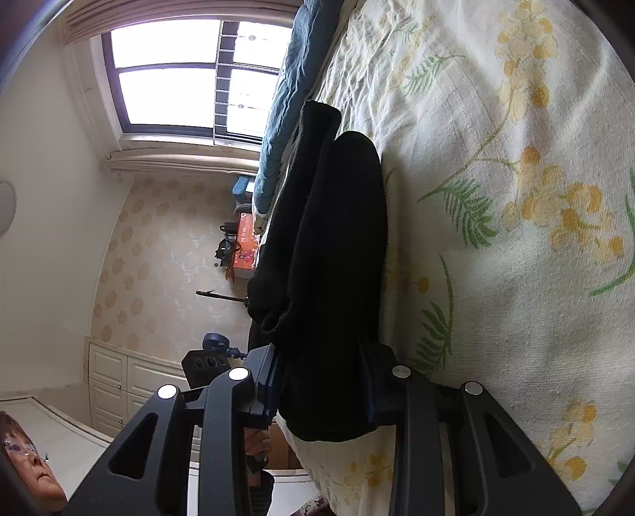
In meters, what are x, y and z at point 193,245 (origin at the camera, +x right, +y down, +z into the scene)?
(-1.283, -0.217, 2.235)

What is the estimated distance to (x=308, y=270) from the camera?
0.099 meters

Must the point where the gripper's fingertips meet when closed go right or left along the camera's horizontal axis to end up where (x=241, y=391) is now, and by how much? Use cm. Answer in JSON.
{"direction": "left", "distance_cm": 2.8}

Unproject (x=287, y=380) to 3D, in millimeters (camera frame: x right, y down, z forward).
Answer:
(-14, 48, 95)

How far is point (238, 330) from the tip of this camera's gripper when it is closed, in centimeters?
225.2

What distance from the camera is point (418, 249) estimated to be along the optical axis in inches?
4.27

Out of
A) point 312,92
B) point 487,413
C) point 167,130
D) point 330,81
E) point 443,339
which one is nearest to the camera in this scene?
point 487,413

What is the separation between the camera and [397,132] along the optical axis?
139mm

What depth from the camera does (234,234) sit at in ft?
7.152

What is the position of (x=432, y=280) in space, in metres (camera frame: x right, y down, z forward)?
(0.048, 0.006, 0.097)

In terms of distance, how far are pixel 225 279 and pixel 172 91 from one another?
1.840m

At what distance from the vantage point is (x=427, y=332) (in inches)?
3.69

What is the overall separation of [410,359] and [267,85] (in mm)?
1943

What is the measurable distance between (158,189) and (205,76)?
1479 mm

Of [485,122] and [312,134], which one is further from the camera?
[312,134]

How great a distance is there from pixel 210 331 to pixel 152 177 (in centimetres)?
188.4

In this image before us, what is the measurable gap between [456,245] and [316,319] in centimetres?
6.4

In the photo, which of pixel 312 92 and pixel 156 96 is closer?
pixel 312 92

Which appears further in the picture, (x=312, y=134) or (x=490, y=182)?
(x=312, y=134)

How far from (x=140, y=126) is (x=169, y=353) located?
88.36 inches

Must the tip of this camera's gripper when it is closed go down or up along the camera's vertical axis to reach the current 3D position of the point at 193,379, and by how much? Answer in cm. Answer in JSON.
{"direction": "down", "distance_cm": 13.3}

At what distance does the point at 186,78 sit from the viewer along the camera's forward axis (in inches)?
49.36

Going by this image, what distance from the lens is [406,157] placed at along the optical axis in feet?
0.413

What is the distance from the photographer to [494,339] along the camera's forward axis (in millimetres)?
61

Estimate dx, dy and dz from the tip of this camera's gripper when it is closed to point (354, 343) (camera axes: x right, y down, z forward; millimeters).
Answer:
(13, -4, -30)

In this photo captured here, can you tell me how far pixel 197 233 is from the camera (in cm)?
227.0

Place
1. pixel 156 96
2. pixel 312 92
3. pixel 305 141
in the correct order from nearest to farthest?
pixel 305 141
pixel 312 92
pixel 156 96
